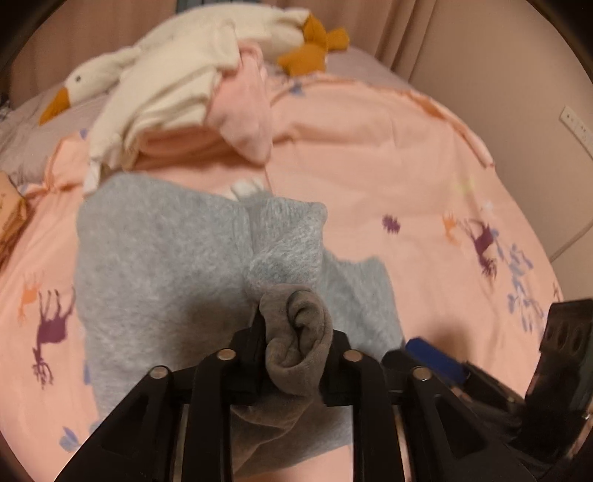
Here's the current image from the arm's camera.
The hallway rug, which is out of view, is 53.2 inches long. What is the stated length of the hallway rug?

53.2 inches

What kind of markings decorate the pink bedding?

It is printed with purple and orange animal figures and blue leafy sprigs.

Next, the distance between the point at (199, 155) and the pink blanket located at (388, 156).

302 millimetres

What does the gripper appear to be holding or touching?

The gripper is grasping a bunched-up fold of grey fabric.

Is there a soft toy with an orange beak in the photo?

Yes, there is.

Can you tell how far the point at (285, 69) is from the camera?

371 millimetres

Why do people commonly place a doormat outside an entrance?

A doormat allows people to wipe dirt and moisture from their shoes before entering.

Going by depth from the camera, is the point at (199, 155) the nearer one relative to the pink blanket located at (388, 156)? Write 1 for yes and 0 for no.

1

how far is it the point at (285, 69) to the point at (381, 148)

272 millimetres

